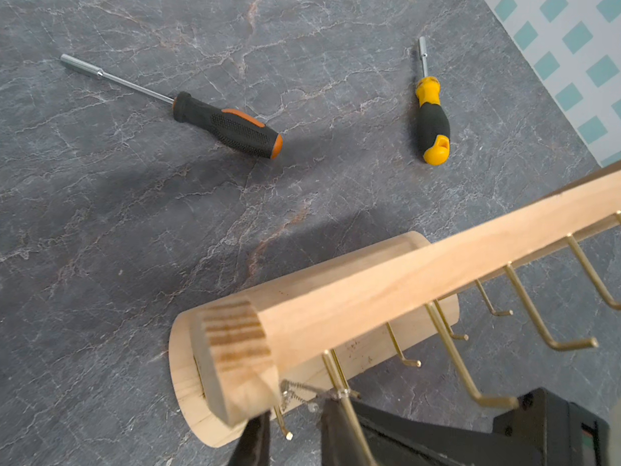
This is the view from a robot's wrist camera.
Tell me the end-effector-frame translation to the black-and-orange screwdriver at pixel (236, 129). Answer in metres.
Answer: Move 0.048 metres to the left, 0.037 metres up and 0.238 metres forward.
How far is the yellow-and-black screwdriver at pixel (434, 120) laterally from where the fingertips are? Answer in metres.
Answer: 0.156 metres to the right or so.
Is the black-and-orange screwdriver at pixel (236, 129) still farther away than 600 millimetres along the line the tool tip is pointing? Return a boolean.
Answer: False
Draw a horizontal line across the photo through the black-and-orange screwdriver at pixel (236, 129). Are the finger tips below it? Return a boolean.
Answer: True.
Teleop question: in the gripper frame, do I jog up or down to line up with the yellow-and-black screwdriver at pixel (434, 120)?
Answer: To aim directly at the yellow-and-black screwdriver at pixel (434, 120), the end effector must shift, in its own frame, up.
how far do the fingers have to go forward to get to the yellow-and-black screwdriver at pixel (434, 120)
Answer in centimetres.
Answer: 32.5 centimetres or so.
